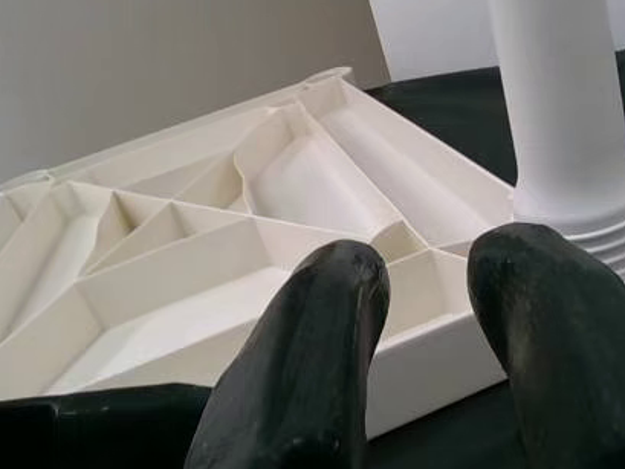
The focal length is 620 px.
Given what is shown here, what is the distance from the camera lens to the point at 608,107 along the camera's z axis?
18.6cm

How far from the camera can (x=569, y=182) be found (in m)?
0.194

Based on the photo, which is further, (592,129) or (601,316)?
(592,129)

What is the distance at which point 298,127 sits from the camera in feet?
1.618

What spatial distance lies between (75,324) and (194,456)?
0.860 feet

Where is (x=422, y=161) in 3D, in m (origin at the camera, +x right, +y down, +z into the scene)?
(0.065, -0.043, 0.357)

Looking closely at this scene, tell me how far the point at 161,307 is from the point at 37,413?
0.540 feet

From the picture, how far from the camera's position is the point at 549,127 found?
0.623ft

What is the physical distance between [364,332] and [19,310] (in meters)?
0.335

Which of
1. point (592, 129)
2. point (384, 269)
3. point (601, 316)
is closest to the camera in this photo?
point (601, 316)

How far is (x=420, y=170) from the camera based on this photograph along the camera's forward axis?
0.360 m

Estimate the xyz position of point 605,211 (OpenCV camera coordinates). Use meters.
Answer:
(0.095, -0.007, 0.190)

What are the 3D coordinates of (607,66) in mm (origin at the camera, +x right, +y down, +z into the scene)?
(93, -53, 182)

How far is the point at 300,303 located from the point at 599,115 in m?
0.151

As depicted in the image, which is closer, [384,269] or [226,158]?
[384,269]

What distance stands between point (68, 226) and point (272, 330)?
1.376ft

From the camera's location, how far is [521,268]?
79 mm

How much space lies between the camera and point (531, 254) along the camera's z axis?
8.0 cm

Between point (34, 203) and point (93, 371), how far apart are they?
20.3 cm

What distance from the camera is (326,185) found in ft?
1.299

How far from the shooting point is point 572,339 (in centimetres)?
6.4

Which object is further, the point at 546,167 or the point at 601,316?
the point at 546,167

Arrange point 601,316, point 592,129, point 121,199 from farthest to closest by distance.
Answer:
point 121,199, point 592,129, point 601,316
